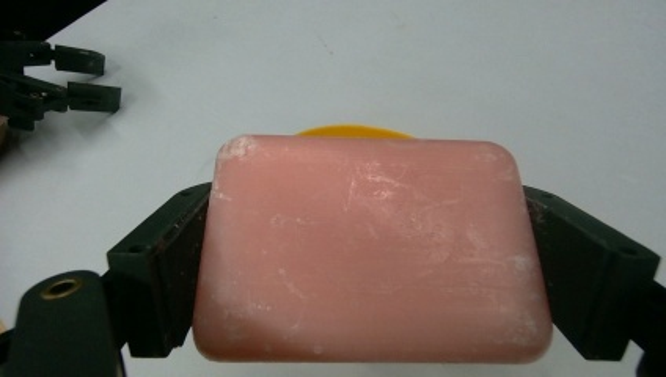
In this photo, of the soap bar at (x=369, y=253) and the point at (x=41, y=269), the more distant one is the point at (x=41, y=269).
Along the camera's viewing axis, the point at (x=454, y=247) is 7.5 centimeters out.
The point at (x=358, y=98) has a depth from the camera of 27.8 centimeters.
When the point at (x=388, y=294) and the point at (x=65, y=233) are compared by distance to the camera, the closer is the point at (x=388, y=294).
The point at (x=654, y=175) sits 20.6 centimeters from the camera.
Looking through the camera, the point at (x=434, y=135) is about 24.7 centimeters away.
